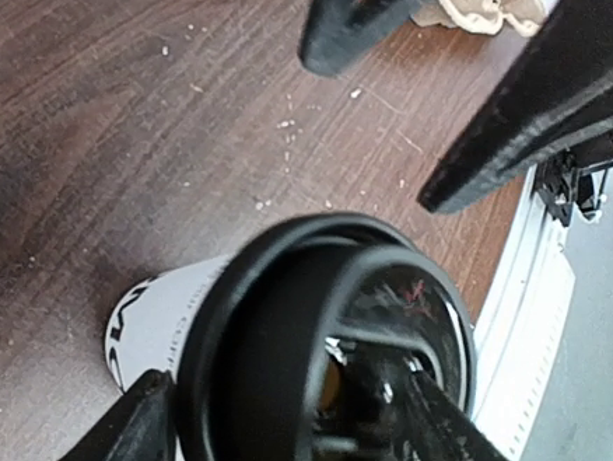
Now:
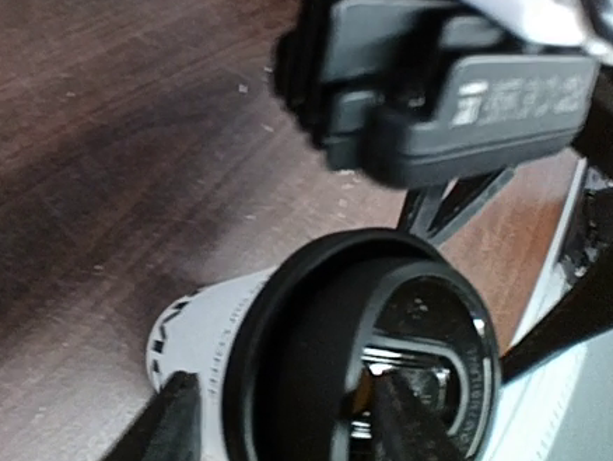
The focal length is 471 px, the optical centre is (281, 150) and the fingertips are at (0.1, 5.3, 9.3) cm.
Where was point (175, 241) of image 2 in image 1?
[109, 221]
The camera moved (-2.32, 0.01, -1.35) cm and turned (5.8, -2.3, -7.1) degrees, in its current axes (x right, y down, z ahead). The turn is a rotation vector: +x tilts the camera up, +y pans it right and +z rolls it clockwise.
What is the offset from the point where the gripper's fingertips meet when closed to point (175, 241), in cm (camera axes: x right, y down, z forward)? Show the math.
In image 1: (109, 221)
Lens distortion: too large to triangulate
Depth ≈ 20.4 cm
Right of the camera = (x − centre x) × depth ÷ focal length = (175 − 281) × 20.4 ÷ 471 = -4.6 cm
Down from the camera = (y − centre y) × depth ÷ focal length = (241 − 150) × 20.4 ÷ 471 = 3.9 cm
Offset = (right, down, depth) − fingertips = (-4.6, 3.9, 20.4) − (0.1, 5.3, 9.3) = (-4.7, -1.4, 11.1) cm
If I closed now, would that point be between the fingertips? no
